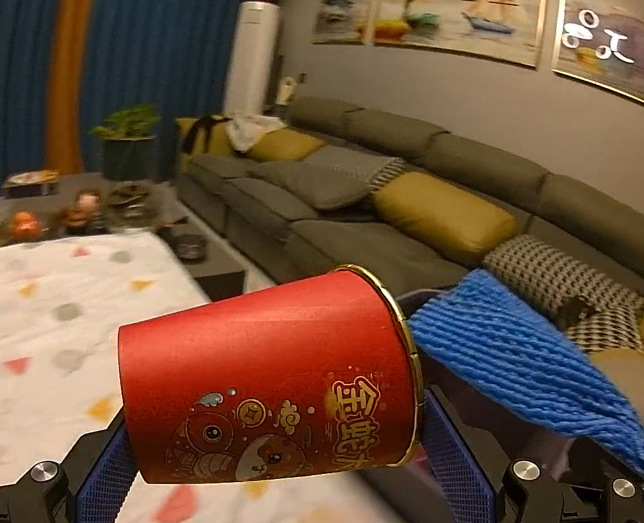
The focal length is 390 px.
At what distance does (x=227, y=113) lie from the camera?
3059 mm

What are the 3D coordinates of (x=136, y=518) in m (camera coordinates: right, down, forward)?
(-0.108, 0.153, 0.171)

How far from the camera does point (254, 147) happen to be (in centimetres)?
244.6

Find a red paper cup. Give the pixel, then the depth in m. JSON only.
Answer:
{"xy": [272, 385], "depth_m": 0.092}

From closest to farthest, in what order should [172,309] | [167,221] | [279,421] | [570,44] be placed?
1. [279,421]
2. [172,309]
3. [167,221]
4. [570,44]

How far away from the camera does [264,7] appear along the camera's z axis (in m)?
2.668

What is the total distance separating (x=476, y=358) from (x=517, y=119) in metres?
1.948

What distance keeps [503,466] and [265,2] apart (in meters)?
3.570

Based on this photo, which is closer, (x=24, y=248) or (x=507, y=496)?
(x=507, y=496)

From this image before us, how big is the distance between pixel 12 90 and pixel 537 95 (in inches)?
132.58

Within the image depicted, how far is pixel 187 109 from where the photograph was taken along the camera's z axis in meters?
2.975

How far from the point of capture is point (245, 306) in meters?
0.107

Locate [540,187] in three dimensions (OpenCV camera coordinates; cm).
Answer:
(97.9, -34.3, 149.6)

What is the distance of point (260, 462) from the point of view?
0.298ft

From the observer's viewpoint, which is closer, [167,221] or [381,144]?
[167,221]

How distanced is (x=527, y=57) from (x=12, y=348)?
7.244 feet

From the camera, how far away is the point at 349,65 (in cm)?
253.7

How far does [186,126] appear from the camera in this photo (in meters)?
2.470
